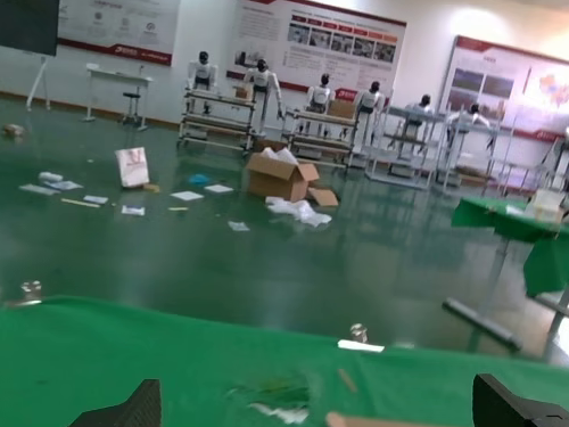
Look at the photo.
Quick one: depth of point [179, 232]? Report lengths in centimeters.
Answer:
Maybe 325.0 cm.
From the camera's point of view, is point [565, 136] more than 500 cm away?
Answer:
yes
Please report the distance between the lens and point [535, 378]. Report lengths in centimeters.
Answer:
Maybe 73.6 cm.
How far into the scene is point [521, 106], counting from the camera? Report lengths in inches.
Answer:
Roughly 293.0 in from the viewpoint.
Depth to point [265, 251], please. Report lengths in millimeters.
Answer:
Close to 3196 mm.
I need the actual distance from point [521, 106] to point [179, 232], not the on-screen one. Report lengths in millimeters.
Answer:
Somewhere around 6699 mm.
